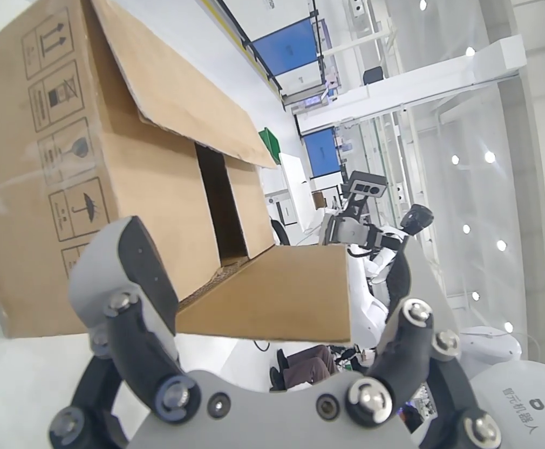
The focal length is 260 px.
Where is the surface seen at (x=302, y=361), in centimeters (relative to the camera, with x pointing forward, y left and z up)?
(222.3, -26.6, -119.8)

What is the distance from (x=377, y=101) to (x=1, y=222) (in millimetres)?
5645

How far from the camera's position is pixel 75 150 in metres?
0.162

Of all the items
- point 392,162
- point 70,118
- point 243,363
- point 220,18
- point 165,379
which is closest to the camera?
point 165,379

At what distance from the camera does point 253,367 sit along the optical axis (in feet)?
6.758

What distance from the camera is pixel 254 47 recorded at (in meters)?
3.739

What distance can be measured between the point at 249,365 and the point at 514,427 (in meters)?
1.982

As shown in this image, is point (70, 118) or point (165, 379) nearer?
point (165, 379)

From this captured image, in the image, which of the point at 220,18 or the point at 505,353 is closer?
the point at 505,353

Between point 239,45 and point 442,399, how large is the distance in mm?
4207

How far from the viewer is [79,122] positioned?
0.524 feet

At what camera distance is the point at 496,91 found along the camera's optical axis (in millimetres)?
3964

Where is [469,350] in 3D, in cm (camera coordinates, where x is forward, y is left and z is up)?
(53.0, -42.0, -27.1)

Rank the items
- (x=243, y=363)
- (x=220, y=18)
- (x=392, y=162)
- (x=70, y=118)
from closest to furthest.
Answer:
(x=70, y=118) < (x=243, y=363) < (x=220, y=18) < (x=392, y=162)

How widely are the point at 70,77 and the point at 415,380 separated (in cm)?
23.5

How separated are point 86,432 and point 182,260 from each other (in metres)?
0.151

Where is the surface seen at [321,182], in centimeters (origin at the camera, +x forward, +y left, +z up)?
(654.4, -125.5, 106.8)

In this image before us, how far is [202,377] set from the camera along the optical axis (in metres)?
0.063

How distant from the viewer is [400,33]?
4956 millimetres

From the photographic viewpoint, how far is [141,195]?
7.01 inches

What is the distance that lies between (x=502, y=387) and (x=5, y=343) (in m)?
0.618

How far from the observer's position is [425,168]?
5655 millimetres

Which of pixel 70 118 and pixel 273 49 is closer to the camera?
pixel 70 118
